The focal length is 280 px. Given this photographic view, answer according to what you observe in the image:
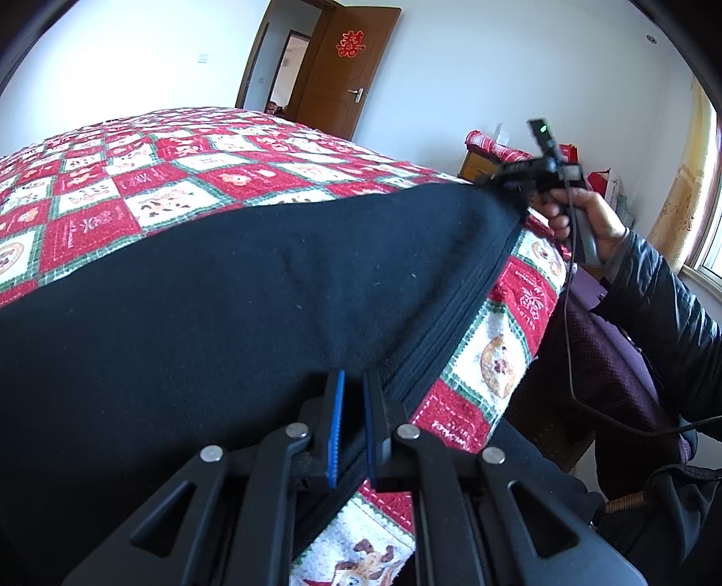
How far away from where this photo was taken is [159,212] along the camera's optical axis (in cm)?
17.3

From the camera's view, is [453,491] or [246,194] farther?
[246,194]

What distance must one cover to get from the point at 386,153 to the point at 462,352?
2488 mm

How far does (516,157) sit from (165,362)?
1.711m

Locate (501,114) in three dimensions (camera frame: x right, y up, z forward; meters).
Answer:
(1.121, 1.456, 1.474)

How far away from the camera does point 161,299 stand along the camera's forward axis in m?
0.107

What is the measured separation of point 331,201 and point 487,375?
0.580 feet

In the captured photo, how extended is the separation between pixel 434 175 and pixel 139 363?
54.3 centimetres

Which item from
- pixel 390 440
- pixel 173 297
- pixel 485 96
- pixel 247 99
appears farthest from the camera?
pixel 247 99

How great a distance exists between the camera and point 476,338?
0.607ft

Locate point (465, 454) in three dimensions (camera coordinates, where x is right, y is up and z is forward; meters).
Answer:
(0.034, -0.044, 0.069)

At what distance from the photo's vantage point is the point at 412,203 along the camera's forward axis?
246 millimetres

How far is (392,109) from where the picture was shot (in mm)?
1980

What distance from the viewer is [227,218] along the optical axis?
0.158m

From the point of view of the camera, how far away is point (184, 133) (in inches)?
15.61

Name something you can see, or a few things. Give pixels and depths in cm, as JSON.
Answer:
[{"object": "brown door", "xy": [342, 81], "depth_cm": 199.5}]

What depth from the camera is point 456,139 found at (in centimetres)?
178.8

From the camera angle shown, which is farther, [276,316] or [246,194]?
[246,194]
